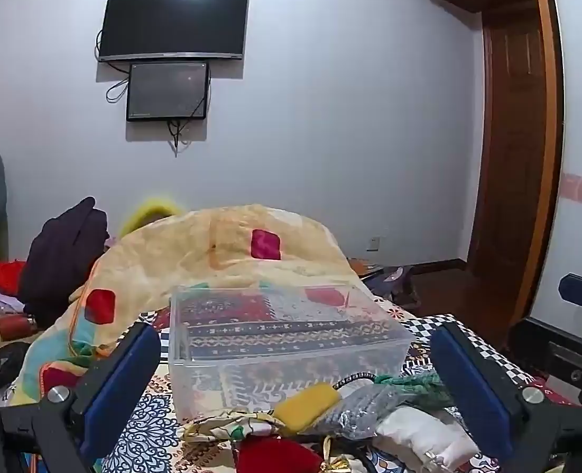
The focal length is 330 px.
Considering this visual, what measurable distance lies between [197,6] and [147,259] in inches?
50.98

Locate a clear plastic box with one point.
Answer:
(285, 336)

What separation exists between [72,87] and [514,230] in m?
2.776

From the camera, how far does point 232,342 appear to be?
42.0cm

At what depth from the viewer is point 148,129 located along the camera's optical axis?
146.1 cm

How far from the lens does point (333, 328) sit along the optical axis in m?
0.481

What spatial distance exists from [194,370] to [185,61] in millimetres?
1523

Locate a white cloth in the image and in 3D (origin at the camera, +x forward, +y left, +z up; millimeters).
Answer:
(428, 444), at (209, -112, -171)

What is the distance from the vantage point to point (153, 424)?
0.843ft

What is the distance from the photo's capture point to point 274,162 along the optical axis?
67.58 inches

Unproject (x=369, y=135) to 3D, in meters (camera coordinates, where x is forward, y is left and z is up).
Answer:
(1.842, -0.470, 0.603)

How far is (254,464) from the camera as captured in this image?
0.196 metres

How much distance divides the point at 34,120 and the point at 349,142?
178.6 centimetres

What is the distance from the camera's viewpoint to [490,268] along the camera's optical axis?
2.054 m

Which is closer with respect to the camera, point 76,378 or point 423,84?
point 76,378

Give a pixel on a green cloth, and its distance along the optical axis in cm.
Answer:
(412, 386), 28.1 cm

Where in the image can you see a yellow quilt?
(211, 251)

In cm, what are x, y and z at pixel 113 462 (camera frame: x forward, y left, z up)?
(19.8, 15.3, -19.5)

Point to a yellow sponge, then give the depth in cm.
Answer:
[309, 402], 27.6 cm

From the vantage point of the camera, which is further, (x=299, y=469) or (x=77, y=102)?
(x=77, y=102)

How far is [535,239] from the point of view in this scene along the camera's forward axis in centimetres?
109.0
